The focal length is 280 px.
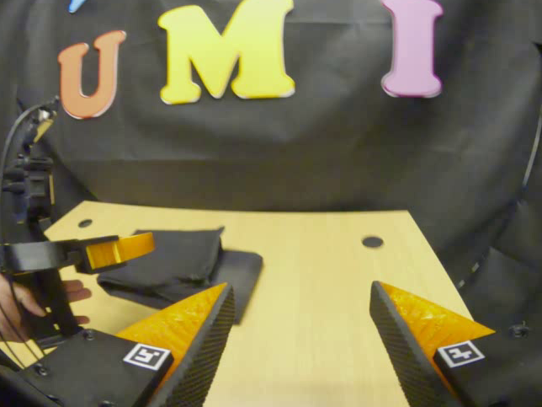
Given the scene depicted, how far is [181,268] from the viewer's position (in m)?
0.524

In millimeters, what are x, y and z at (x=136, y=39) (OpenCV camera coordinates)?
(-403, -505, 558)

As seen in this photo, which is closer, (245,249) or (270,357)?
(270,357)

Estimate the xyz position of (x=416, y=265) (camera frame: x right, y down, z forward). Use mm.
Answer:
(315, 165, 522)

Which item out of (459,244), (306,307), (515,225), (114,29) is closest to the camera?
(306,307)

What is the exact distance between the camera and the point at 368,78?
0.541 metres

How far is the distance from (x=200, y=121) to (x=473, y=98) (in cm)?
74.4

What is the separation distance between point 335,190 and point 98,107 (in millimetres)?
779

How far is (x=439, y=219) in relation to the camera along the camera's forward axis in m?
0.746

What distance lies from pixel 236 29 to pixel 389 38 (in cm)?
37.1

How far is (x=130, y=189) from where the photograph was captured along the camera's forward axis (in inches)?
32.14

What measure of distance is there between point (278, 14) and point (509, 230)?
41.25 inches

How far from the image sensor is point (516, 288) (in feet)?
2.047

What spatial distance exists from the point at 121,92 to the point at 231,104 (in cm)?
35.8

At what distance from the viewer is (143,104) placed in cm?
65.4

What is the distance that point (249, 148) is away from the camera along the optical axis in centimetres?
67.8

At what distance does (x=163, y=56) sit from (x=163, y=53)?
0.44 inches

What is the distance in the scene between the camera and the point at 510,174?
0.608 meters

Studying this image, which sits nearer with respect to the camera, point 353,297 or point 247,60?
point 353,297

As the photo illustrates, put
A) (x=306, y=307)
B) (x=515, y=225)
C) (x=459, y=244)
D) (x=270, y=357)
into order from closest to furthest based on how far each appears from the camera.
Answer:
1. (x=270, y=357)
2. (x=306, y=307)
3. (x=515, y=225)
4. (x=459, y=244)

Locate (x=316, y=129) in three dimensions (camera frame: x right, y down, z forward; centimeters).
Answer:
(11.0, -20.4, 62.7)

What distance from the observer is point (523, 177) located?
1.913 ft
